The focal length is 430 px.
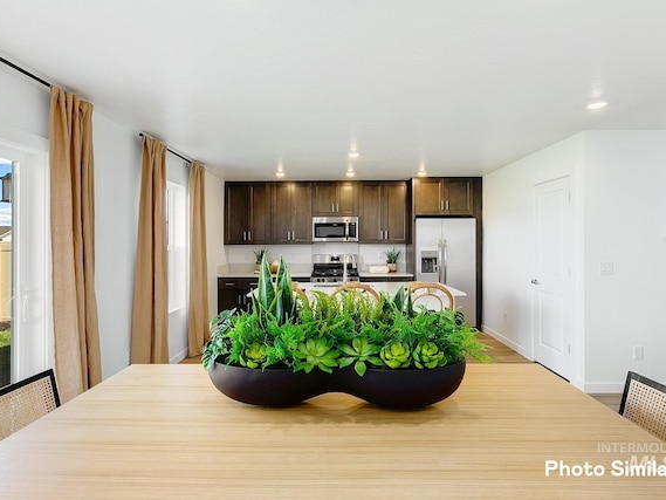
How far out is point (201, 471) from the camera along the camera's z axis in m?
0.81

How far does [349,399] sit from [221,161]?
4.50 m

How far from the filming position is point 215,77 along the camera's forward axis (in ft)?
8.37

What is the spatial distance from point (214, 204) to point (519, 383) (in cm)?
560

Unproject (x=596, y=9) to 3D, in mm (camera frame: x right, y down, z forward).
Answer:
(1116, -1016, 1789)

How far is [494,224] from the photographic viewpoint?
19.5ft

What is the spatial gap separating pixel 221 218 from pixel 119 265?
3113 millimetres

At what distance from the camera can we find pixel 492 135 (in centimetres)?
393

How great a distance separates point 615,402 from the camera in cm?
359

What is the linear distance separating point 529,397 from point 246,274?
568cm

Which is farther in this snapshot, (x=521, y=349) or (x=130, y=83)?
(x=521, y=349)

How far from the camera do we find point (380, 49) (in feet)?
7.10

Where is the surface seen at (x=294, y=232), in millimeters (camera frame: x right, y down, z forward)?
(-609, -276, 6727)

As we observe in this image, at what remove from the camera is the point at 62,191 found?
105 inches

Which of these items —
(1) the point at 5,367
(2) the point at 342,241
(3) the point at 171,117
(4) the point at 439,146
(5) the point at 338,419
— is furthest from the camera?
(2) the point at 342,241

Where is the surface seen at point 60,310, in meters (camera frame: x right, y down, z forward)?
(-1.69, 0.38, 2.65)

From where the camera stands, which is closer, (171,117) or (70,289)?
(70,289)

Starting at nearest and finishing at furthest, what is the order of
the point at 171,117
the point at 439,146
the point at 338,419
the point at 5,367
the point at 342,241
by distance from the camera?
1. the point at 338,419
2. the point at 5,367
3. the point at 171,117
4. the point at 439,146
5. the point at 342,241

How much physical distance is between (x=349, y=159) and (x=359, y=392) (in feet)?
14.1

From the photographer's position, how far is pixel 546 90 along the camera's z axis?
2.75 metres

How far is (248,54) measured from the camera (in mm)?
2234

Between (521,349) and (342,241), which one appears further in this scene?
(342,241)

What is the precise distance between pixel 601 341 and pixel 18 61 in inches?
187
